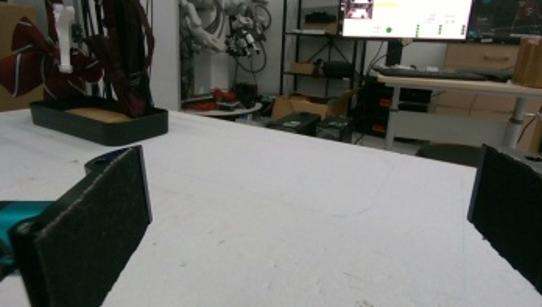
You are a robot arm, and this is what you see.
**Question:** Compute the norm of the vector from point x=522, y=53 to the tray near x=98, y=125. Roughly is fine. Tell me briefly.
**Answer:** roughly 1522 millimeters

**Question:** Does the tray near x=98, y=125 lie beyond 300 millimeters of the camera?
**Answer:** Yes.

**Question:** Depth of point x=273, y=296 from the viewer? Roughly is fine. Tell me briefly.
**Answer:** 187 millimeters, roughly.

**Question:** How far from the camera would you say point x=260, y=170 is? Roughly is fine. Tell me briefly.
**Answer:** 358 millimeters from the camera.

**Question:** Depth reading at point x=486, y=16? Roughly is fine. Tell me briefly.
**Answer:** 1541 millimeters.

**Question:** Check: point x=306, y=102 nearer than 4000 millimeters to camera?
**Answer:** Yes.

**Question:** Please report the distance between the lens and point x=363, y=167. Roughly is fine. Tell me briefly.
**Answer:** Roughly 380 millimeters.

